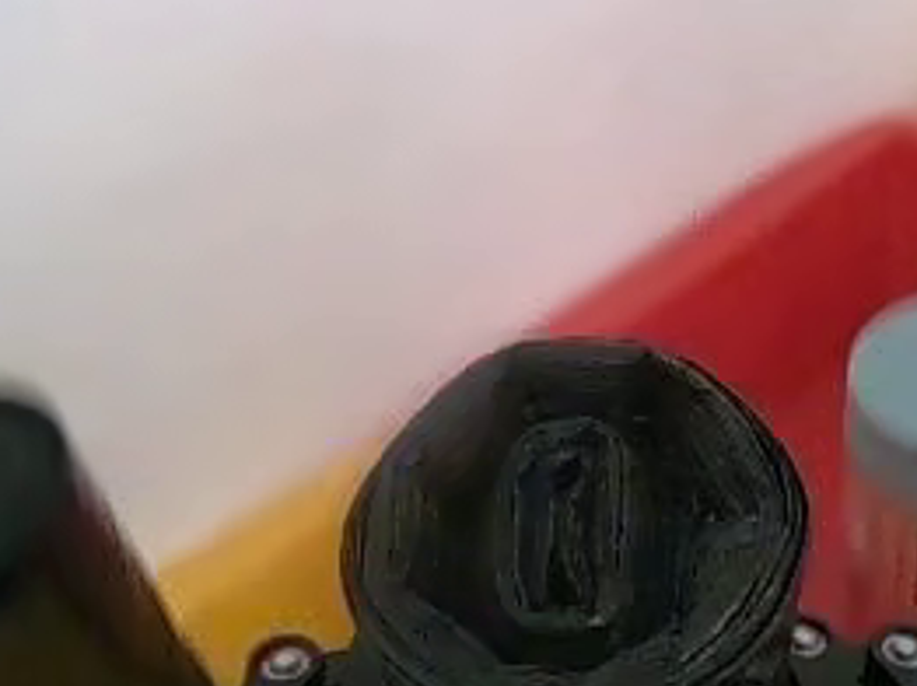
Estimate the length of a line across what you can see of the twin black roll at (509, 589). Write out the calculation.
Real size ~ 3.9 cm
Edges: (348, 589), (796, 589)
Apparent size = 796 - 348 = 448 px
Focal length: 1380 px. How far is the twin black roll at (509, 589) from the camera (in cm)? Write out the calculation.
Distance from the camera = focal length * real size / apparent size = 1380 * 3.9 / 448 = 12.0 cm
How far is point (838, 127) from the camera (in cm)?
38.7
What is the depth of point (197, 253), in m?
0.269
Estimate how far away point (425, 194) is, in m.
0.307
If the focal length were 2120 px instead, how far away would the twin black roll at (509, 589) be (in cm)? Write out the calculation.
Distance from the camera = focal length * real size / apparent size = 2120 * 3.9 / 448 = 18.5 cm
